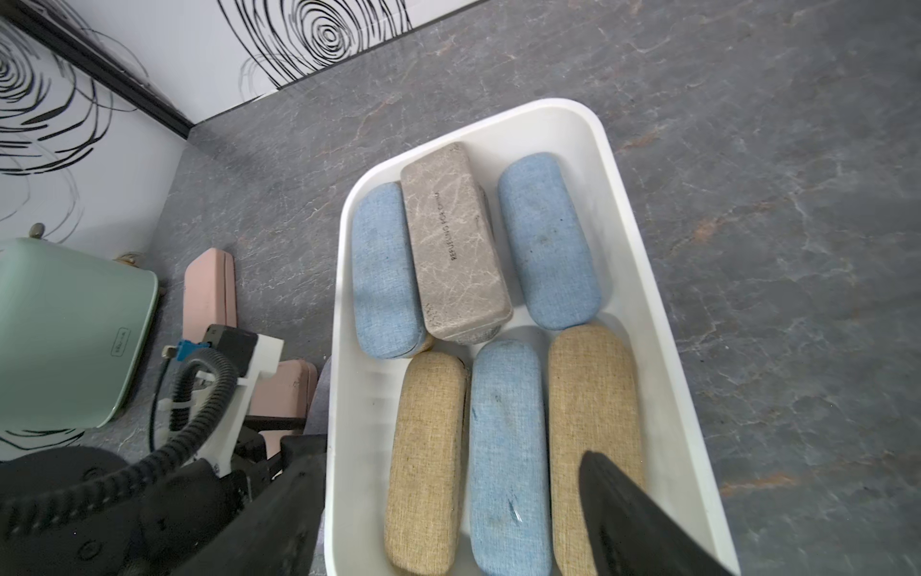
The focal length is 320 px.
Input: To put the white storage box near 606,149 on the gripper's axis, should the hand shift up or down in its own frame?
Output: Move up.
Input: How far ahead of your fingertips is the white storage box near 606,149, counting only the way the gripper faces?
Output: 19.0 centimetres from the fingertips.
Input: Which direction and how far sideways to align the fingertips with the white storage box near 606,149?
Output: Something like 11.1 centimetres right.
